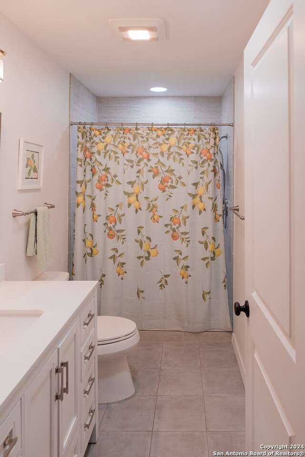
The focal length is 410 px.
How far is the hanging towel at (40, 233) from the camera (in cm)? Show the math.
Endpoints: (40, 206), (39, 266)
True size ~ 39.7 cm
Apparent size = sqrt((40 - 39)**2 + (266 - 206)**2) = 60 px
Depth = focal length * true size / apparent size = 410 * 39.7 / 60 = 271.3 cm
